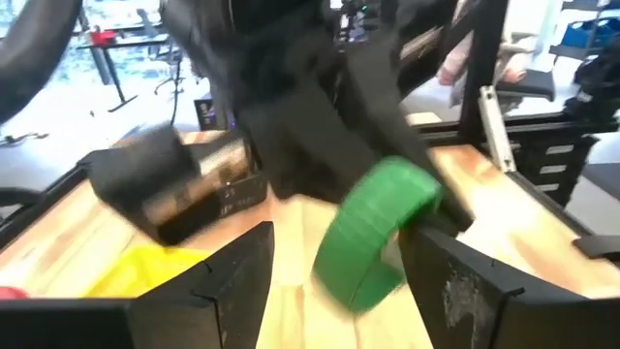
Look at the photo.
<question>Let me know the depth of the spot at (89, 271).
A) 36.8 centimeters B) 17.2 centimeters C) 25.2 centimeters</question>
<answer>A)</answer>
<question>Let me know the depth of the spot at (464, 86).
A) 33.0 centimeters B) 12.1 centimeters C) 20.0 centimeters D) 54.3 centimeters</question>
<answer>D)</answer>
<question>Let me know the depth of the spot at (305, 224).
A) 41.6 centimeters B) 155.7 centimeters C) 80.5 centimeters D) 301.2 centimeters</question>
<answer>A)</answer>
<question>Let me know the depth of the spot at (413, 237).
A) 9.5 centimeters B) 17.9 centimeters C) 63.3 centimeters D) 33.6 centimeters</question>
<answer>A)</answer>
